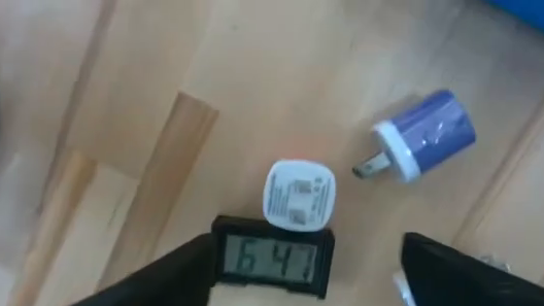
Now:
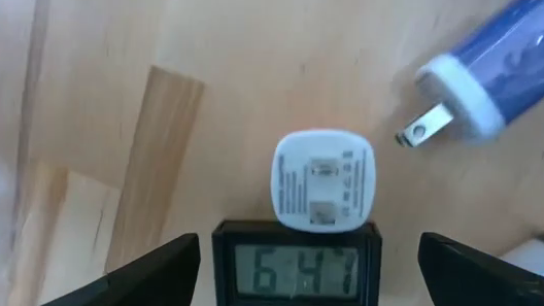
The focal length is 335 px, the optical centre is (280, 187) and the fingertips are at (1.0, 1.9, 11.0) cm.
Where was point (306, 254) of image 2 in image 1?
[279, 246]
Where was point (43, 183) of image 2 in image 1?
[74, 168]
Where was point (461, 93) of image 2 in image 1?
[395, 149]
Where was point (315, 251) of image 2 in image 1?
[286, 245]
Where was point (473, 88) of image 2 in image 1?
[403, 147]
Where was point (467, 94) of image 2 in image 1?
[399, 151]
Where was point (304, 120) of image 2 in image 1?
[289, 147]
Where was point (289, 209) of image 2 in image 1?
[274, 212]
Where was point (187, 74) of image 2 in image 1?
[206, 101]
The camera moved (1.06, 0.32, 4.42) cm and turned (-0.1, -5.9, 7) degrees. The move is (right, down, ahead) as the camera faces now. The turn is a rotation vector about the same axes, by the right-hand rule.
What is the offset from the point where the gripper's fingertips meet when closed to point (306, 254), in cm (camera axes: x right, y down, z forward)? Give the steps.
In image 1: (279, 246)
Lens distortion: small
Corrected for the turn = (279, 246) rotated by (0.1, 5.9, -7) degrees = (321, 243)
Parallax in x = 321 - 306 = 15 px
Pixels from centre = 321 - 280 = 41 px
Depth = (focal length * move right - pixels from centre * move ahead) / parallax = (335 * 1.06 - 41 * 4.42) / 15 = (355.1 - 181.22) / 15 = 173.88 / 15 = 11.6 cm
Right of the camera = (x - centre x) * depth / focal length = (306 - 280) * 11.6 / 335 = 0.9 cm
Down from the camera = (y - centre y) * depth / focal length = (254 - 187) * 11.6 / 335 = 2.3 cm
From the fingertips = (right, down, depth) - fingertips = (0.9, 2.3, 11.6) - (1.0, 1.9, 11.0) = (-0.1, 0.4, 0.6) cm
Between the fingers? yes
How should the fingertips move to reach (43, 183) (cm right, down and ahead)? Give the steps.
In image 1: (74, 168)
Lens distortion: small
Corrected for the turn = (74, 168) rotated by (0.1, 5.9, -7) degrees = (118, 190)
Parallax in x = 118 - 43 = 75 px
Pixels from centre = 118 - 280 = -162 px
Depth = (focal length * move right - pixels from centre * move ahead) / parallax = (335 * 1.06 - (-162) * 4.42) / 75 = (355.1 - (-716.04)) / 75 = 1071.14 / 75 = 14.3 cm
Right of the camera = (x - centre x) * depth / focal length = (43 - 280) * 14.3 / 335 = -10.1 cm
Down from the camera = (y - centre y) * depth / focal length = (183 - 187) * 14.3 / 335 = -0.2 cm
From the fingertips = (right, down, depth) - fingertips = (-10.1, -0.2, 14.3) - (1.0, 1.9, 11.0) = (-11.1, -2.1, 3.3) cm
Between the fingers? no
